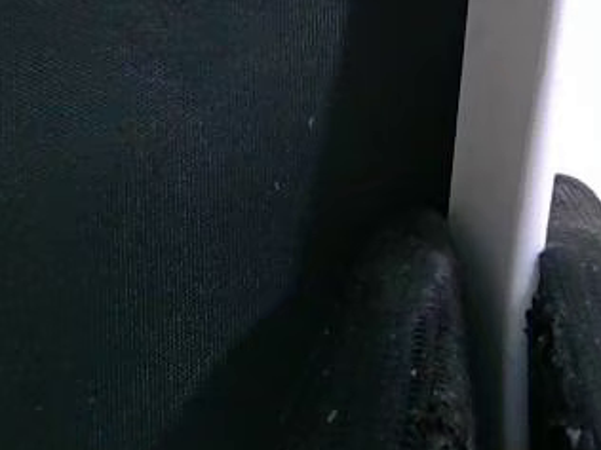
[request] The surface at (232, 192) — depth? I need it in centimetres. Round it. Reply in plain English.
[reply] The depth is 10 cm.
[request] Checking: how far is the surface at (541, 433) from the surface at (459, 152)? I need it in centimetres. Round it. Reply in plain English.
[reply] Close to 3 cm.
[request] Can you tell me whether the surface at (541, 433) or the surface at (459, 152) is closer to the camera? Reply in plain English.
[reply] The surface at (541, 433) is nearer the lens.
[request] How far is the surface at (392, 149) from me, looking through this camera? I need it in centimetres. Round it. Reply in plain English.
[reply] 11 cm, roughly.
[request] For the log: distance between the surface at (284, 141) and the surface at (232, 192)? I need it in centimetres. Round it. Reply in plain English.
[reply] approx 1 cm
